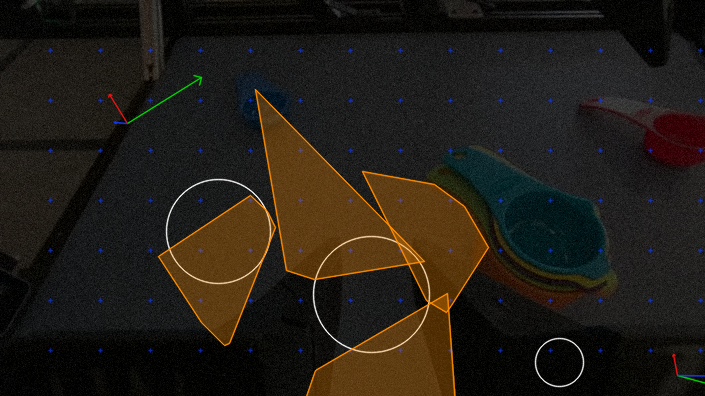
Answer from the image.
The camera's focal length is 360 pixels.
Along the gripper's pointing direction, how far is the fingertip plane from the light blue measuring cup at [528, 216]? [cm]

approx. 15.3 cm

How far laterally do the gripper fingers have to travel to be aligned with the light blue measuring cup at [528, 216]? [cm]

right: 12.5 cm

